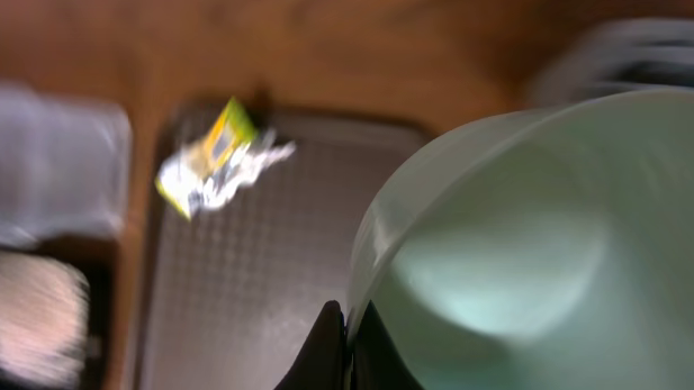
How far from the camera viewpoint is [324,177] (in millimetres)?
370

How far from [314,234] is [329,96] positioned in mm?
141

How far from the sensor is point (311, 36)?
0.372 metres

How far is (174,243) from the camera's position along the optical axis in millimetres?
398

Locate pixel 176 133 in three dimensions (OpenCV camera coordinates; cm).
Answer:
(-18.7, -6.8, 39.4)

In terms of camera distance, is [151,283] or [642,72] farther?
[151,283]

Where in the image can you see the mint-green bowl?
(524, 243)

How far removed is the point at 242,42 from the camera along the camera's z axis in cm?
38.4

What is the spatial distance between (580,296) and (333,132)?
269 mm

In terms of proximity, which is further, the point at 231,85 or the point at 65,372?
the point at 65,372

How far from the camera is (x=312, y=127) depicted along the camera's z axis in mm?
370

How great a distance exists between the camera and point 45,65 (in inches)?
16.77

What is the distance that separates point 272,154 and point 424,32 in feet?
0.625

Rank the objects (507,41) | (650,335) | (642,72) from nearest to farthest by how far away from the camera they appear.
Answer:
1. (650,335)
2. (642,72)
3. (507,41)

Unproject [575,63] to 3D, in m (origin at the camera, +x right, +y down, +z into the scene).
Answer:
(0.204, -0.118, 0.328)

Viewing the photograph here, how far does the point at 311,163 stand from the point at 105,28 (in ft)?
0.960

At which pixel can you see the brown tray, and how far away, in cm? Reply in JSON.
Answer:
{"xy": [276, 275], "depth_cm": 37.9}

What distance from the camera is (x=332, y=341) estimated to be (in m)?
0.070

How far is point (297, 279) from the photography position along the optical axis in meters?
0.376
